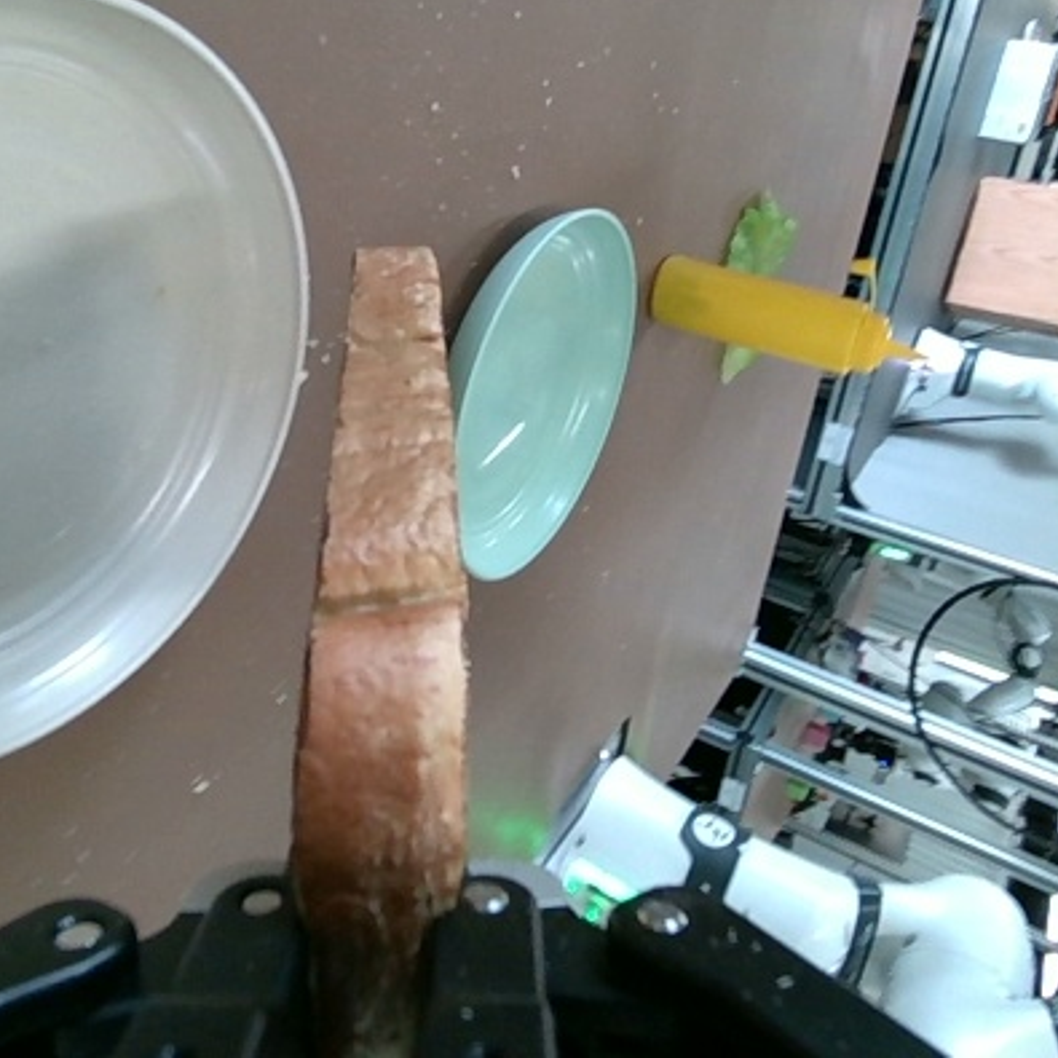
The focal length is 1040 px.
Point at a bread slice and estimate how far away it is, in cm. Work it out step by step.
Position in the image: (381, 796)
Edge pixels: (309, 652), (462, 652)
Span in the image = 462 - 309 = 153 px
Actual span ≈ 1.7 cm
Distance from the camera = focal length × actual span / span in the image = 1040 × 1.7 / 153 = 11.6 cm
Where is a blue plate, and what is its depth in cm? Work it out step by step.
Position in the image: (550, 322)
Edge pixels: (497, 577), (565, 216)
Span in the image = √((565 - 497)² + (577 - 216)²) = 367 px
Actual span ≈ 18.9 cm
Distance from the camera = focal length × actual span / span in the image = 1040 × 18.9 / 367 = 53.6 cm
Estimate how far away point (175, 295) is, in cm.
31.3
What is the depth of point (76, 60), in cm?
25.2
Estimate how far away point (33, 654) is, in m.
0.294
